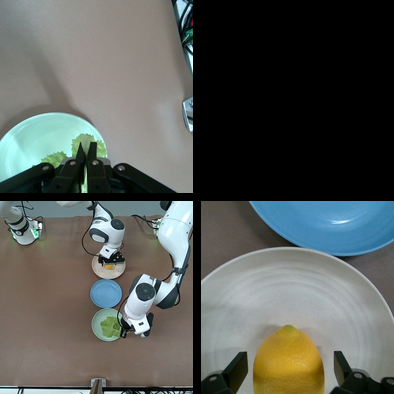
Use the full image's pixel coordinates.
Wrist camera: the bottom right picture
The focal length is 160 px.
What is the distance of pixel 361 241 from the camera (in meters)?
0.16

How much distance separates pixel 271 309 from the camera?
0.17 m

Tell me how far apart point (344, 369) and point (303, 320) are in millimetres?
66

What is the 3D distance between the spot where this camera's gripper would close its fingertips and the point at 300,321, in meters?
0.04

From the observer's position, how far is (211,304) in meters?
0.15

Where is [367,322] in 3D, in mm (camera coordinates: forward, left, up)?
(161, -73, -26)

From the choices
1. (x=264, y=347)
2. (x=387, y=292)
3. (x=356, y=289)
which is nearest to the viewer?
(x=264, y=347)

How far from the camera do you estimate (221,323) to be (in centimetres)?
15.9

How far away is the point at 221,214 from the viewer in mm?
162

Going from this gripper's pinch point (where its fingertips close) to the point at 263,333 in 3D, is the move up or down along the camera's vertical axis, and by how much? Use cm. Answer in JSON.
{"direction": "up", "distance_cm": 2.2}

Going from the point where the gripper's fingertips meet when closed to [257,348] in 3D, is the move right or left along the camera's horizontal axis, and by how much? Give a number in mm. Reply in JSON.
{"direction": "left", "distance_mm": 36}

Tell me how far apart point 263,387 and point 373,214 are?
0.641ft

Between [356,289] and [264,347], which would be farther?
[356,289]

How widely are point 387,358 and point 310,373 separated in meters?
0.09

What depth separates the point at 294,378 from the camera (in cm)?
11.5

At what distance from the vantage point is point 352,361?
0.17m

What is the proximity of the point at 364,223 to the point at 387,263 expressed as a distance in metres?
0.06

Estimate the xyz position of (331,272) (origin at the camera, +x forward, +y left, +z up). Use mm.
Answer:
(150, -33, 24)

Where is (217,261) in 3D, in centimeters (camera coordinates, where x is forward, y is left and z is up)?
(16.5, 8.5, 3.8)

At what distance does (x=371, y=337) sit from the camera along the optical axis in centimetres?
16.3

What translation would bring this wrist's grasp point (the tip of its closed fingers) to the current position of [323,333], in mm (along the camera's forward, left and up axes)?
(6, -35, 21)

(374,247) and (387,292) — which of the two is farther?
(387,292)

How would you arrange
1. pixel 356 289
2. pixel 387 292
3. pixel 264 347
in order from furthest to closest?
pixel 387 292
pixel 356 289
pixel 264 347

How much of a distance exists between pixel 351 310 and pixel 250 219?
14.3 cm

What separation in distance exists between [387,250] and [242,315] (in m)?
0.18

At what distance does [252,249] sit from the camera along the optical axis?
0.17 metres
